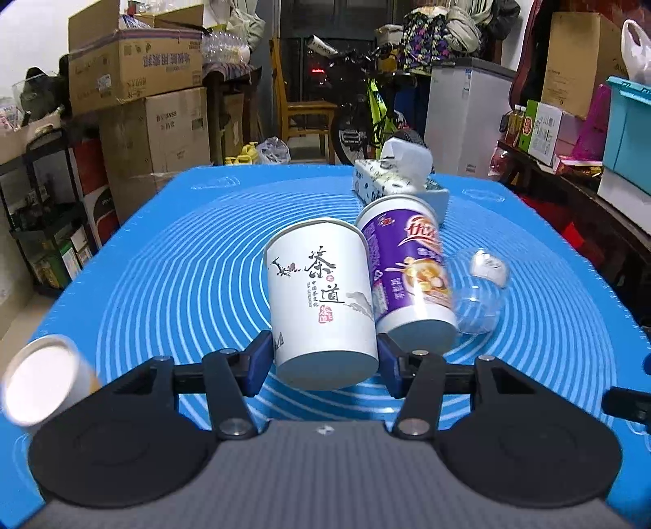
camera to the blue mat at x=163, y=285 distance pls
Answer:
25.7 cm
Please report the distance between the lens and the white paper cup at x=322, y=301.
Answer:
13.1 cm
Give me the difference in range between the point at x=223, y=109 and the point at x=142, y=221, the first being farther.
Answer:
82.5 cm
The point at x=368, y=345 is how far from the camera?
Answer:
12.6 cm
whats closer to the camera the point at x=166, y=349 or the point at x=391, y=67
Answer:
the point at x=166, y=349
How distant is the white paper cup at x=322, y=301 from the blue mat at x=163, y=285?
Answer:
19.7 cm
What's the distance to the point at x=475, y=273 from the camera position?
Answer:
20.7 cm
